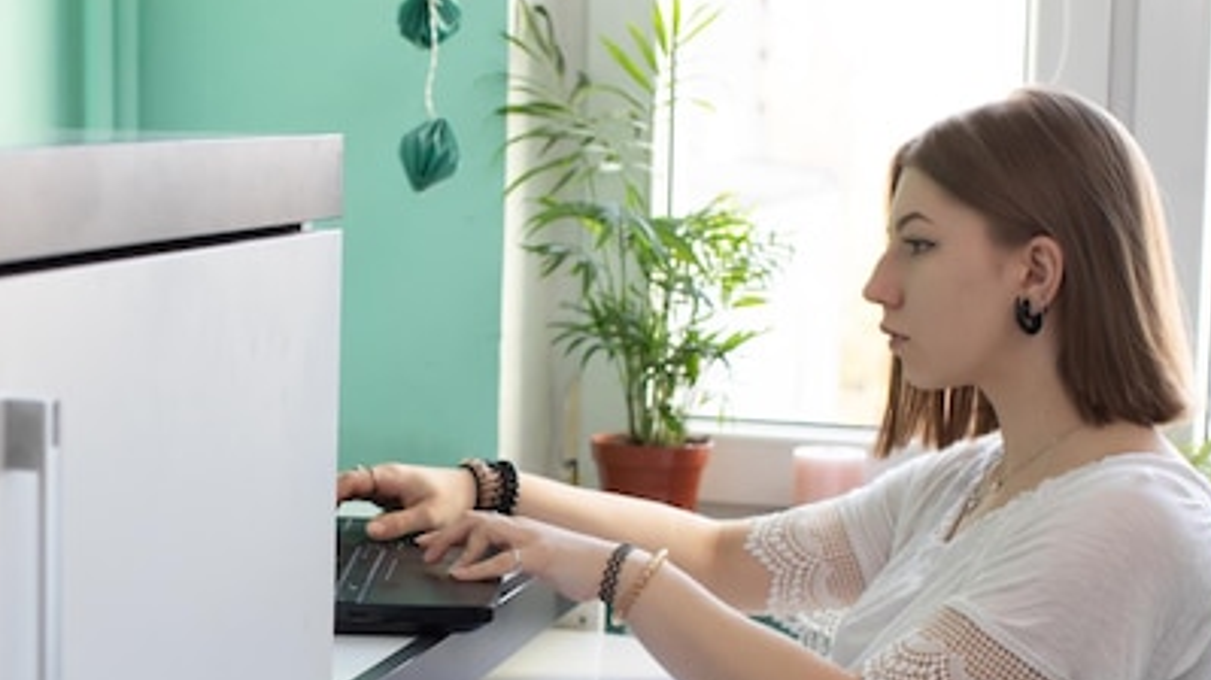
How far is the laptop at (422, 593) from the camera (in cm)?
181.2
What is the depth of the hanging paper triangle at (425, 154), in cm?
222.9
